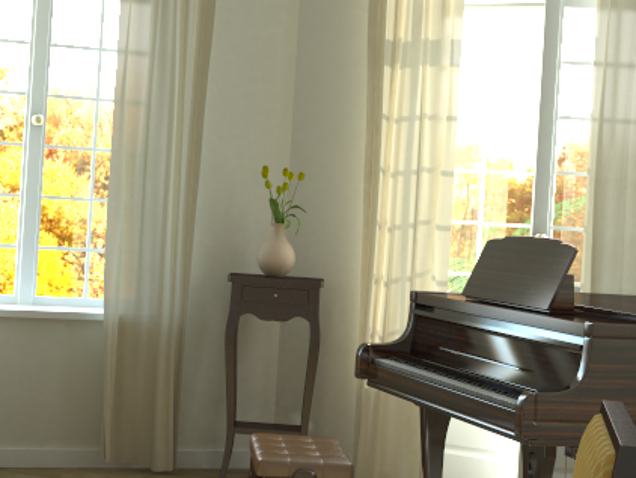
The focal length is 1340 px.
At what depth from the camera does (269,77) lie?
301 inches

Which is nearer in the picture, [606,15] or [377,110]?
[606,15]

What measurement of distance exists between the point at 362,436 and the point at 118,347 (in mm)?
1418

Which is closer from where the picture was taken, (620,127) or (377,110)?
(620,127)

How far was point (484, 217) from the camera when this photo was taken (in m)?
7.57

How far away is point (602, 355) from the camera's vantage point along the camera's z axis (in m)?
4.76

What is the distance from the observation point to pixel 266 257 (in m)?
7.29

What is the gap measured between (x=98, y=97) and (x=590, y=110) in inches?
108

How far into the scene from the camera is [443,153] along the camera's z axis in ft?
23.5

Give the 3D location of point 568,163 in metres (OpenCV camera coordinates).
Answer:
(1.31, -0.40, 7.14)

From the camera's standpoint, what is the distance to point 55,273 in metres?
7.58

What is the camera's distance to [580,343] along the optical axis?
4.90 meters

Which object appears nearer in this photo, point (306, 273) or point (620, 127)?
point (620, 127)

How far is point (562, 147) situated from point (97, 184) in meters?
2.61

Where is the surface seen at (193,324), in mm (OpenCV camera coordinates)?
(-706, 486, 7557)

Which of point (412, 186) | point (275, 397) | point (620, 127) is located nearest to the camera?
point (620, 127)

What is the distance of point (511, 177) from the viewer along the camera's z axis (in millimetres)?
7511

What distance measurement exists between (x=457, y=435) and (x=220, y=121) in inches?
86.9

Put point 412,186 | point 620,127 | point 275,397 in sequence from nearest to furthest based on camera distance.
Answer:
point 620,127
point 412,186
point 275,397

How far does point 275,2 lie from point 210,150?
3.07 ft

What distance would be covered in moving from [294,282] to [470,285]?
1.64 meters

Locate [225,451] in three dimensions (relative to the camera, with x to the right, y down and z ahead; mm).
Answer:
(-506, 1152, 7267)

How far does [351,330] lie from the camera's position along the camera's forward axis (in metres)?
7.55
